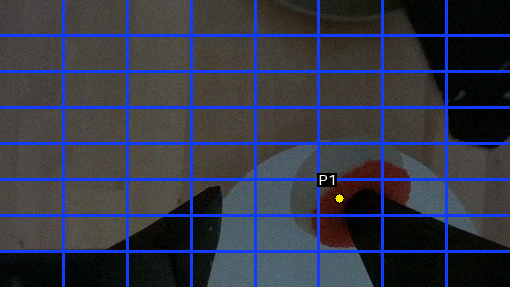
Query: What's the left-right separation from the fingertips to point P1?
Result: 22 millimetres right
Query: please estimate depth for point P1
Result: 101 millimetres
